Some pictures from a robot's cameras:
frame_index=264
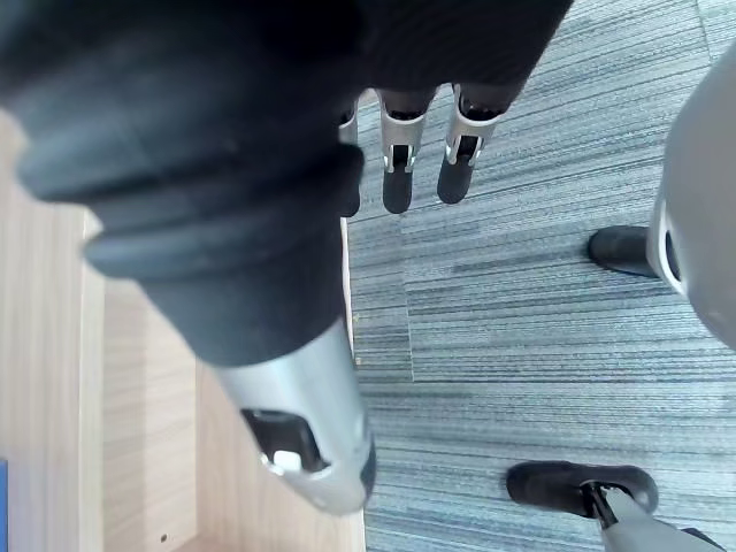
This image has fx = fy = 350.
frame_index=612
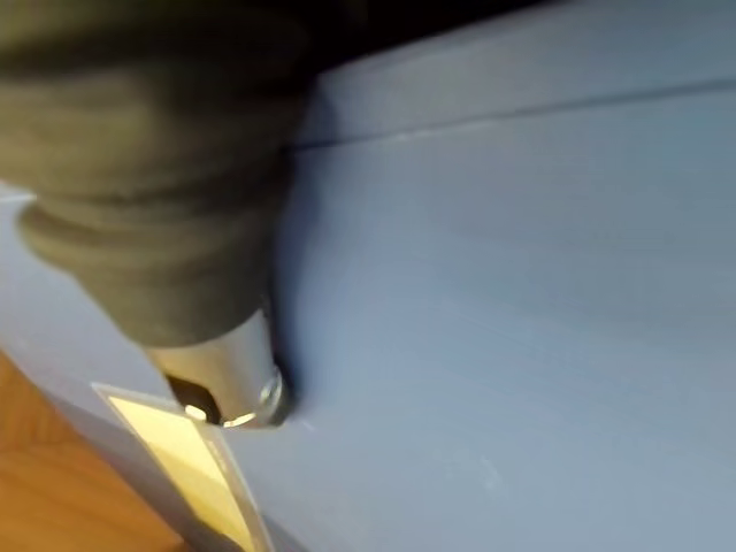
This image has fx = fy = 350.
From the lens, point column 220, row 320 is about 2 in away.
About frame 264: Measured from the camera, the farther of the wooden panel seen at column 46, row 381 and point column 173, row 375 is point column 173, row 375.
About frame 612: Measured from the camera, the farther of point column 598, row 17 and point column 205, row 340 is point column 205, row 340.
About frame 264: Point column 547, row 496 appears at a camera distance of 20 in.
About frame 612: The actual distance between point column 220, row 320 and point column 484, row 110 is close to 2 in.
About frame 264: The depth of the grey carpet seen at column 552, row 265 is 21 in.
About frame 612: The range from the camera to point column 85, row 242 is 2 in.
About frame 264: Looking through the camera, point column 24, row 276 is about 13 in away.
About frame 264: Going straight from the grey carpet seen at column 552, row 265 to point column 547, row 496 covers 13 in.
